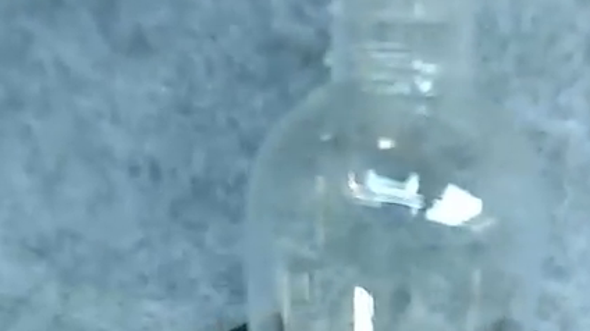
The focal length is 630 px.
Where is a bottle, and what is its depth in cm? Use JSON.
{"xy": [395, 216], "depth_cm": 10.1}
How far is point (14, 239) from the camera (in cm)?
11.4
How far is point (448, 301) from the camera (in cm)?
10.6
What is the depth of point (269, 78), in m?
0.102
